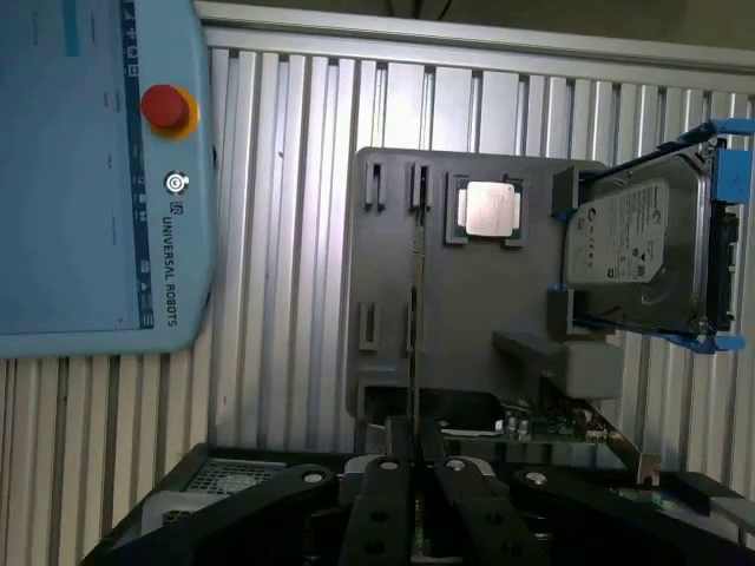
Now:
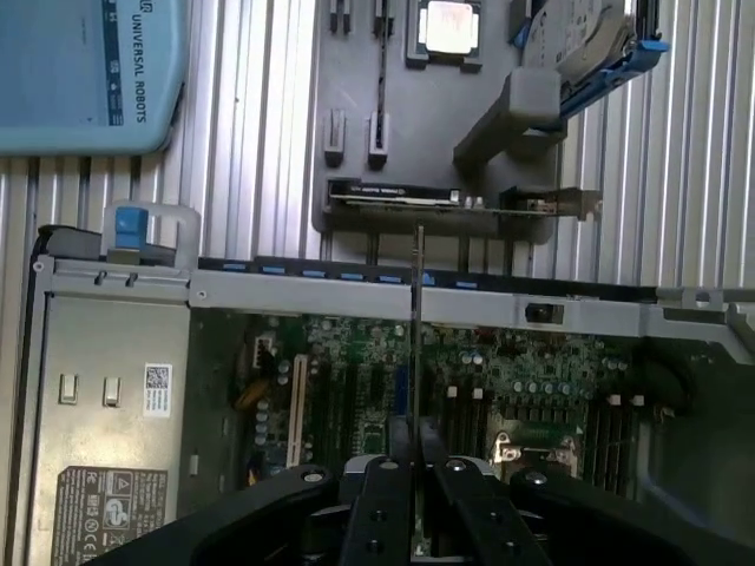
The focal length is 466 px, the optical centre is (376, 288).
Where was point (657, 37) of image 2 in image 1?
[728, 322]
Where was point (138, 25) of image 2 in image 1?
[168, 228]
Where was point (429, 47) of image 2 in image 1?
[469, 231]
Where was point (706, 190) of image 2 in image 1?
out of view
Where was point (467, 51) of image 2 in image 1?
[509, 233]
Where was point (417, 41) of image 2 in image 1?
[455, 224]
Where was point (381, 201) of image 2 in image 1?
hidden
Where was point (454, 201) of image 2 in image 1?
[499, 429]
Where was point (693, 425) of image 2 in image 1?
out of view
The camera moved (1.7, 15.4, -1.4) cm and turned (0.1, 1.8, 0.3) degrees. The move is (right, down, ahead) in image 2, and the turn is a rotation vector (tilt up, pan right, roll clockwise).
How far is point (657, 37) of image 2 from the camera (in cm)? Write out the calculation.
Same point in image 1: (728, 322)
Lens distortion: small
Corrected for the turn = (728, 322) rotated by (-0.1, -1.8, -0.3) degrees = (706, 320)
Shift in y = 320 - 37 = 283 px
Pixels from centre = 320 - 288 = 32 px
Depth = (focal length * move down - pixels from centre * move ahead) / shift = (466 * 15.4 - 32 * (-1.4)) / 283 = (7176.4 - (-44.8)) / 283 = 7221.2 / 283 = 25.5 cm
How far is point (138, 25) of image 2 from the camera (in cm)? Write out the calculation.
Same point in image 1: (168, 228)
Lens distortion: small
Corrected for the turn = (168, 228) rotated by (-0.1, -1.8, -0.3) degrees = (150, 229)
Shift in y = 229 - 25 = 204 px
Pixels from centre = 229 - 288 = -59 px
Depth = (focal length * move down - pixels from centre * move ahead) / shift = (466 * 15.4 - (-59) * (-1.4)) / 204 = (7176.4 - 82.6) / 204 = 7093.8 / 204 = 34.8 cm
